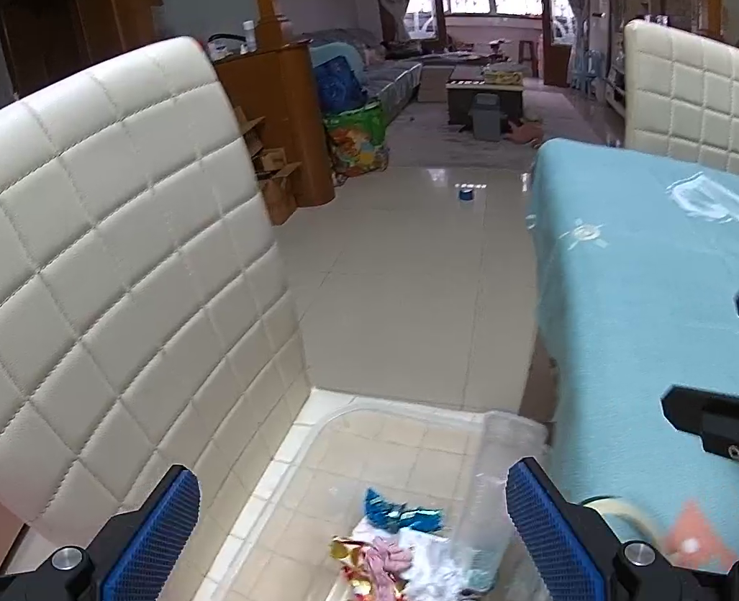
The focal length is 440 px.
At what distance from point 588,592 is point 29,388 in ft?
1.056

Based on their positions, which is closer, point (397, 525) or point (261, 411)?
point (397, 525)

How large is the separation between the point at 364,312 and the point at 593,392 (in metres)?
1.325

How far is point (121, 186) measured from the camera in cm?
31.1

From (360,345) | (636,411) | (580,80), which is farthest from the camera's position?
(580,80)

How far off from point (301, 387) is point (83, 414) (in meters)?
0.353

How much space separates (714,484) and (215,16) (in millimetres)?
2815

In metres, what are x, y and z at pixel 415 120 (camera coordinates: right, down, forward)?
(0.399, -1.547, 3.565)

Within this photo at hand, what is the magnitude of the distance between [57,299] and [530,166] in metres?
2.722

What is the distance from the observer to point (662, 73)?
519 millimetres

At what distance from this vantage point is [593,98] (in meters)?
4.216

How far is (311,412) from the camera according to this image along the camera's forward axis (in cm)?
61.5

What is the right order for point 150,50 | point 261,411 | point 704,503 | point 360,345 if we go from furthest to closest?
point 360,345 > point 261,411 > point 150,50 > point 704,503

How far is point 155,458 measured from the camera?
34.8cm

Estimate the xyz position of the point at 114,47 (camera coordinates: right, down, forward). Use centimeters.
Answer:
(-134.1, -141.6, 180.9)

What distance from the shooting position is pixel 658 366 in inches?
8.46

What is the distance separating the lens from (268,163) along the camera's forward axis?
2078mm

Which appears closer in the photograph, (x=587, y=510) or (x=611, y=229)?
(x=587, y=510)

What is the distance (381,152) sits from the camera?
2.586 meters

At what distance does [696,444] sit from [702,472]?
17 millimetres

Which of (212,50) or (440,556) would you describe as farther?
(212,50)

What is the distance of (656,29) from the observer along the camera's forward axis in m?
0.492

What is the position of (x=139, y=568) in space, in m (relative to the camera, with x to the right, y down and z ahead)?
(-0.047, 0.053, 0.069)
